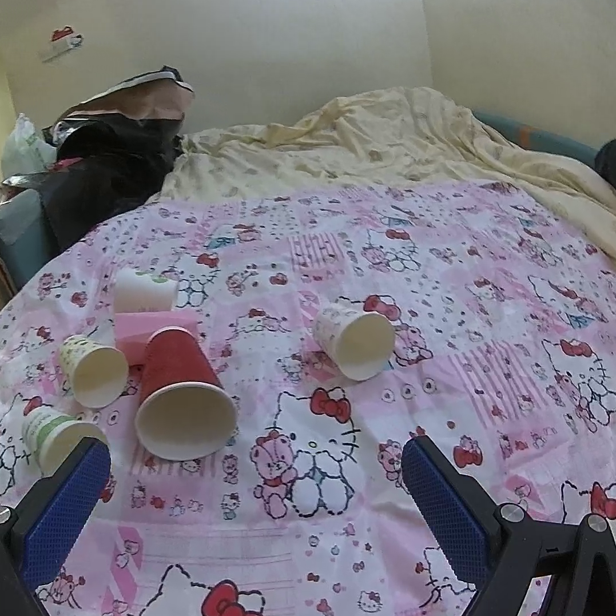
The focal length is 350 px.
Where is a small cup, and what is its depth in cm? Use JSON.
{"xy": [353, 337], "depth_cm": 32.0}
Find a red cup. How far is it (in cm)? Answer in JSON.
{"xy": [183, 393], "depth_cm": 26.8}
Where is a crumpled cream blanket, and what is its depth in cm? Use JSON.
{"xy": [384, 136], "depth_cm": 111.3}
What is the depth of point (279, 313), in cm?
44.9
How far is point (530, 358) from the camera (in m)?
0.30
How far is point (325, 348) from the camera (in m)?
0.35
